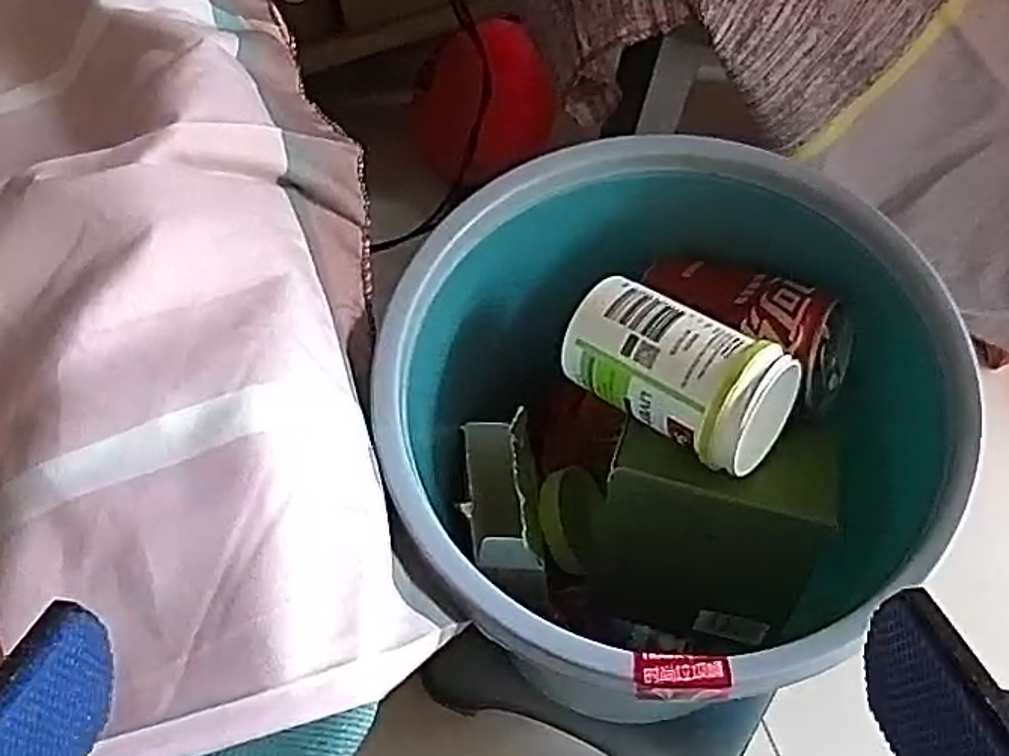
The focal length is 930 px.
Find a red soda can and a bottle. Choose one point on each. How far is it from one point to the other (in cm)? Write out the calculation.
Red soda can: at (783, 311), depth ~ 38.1 cm
Bottle: at (656, 359), depth ~ 35.6 cm
Difference across the image ~ 6.3 cm
Depth difference = 38.1 - 35.6 = 2.5 cm
Total distance = sqrt(difference across the image**2 + depth difference**2) = sqrt(6.3**2 + 2.5**2) = 6.8 cm
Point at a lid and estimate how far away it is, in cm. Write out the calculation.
Location: (766, 393)
Edge pixels: (727, 457), (792, 356)
Span in pixels = sqrt((792 - 727)**2 + (457 - 356)**2) = 120 px
Actual span ~ 4.6 cm
Distance from the camera = focal length * actual span / span in pixels = 930 * 4.6 / 120 = 35.6 cm
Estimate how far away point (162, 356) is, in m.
0.270
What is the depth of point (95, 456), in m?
0.253
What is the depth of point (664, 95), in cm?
60.1
